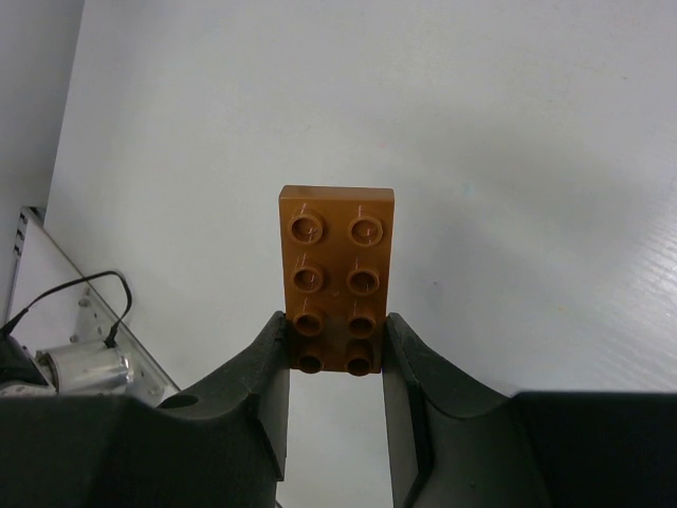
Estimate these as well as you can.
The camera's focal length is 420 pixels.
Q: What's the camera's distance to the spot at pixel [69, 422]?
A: 1.2 inches
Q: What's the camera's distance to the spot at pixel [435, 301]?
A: 11.2 inches
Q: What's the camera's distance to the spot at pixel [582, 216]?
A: 9.2 inches
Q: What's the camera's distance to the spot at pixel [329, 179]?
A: 12.9 inches
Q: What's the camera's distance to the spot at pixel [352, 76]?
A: 12.2 inches
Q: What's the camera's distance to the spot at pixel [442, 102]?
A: 10.8 inches
